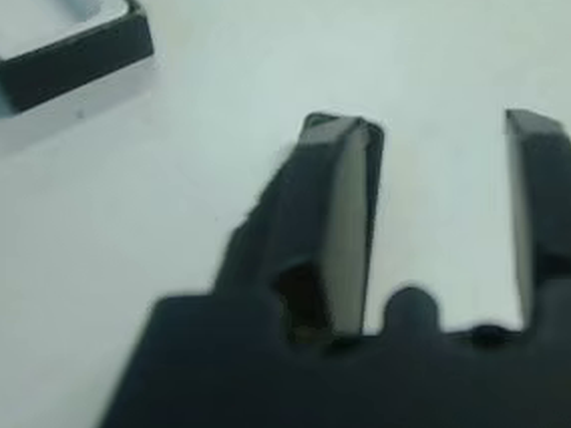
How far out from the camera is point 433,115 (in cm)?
22.0

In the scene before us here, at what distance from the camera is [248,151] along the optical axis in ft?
0.69

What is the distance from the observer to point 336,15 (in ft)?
0.79

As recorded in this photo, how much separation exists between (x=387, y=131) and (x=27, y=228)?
0.380 feet

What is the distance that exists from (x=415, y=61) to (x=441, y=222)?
0.235 feet

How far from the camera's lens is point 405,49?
0.23m

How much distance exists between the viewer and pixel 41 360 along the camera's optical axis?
0.18m

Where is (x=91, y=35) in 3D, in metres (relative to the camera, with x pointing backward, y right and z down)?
(-0.205, -0.061, -0.058)

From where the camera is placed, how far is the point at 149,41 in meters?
0.22

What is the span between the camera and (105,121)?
0.700ft

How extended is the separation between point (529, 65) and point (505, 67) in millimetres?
12

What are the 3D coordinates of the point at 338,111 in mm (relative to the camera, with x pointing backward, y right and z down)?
(-219, 19, -38)

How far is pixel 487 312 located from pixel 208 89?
12.4 cm

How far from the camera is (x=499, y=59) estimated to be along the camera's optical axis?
0.768 ft

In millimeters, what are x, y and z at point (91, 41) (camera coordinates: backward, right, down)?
(-206, -61, -56)

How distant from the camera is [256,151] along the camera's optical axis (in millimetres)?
211

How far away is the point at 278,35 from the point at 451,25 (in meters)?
0.07

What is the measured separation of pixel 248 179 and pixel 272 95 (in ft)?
0.12
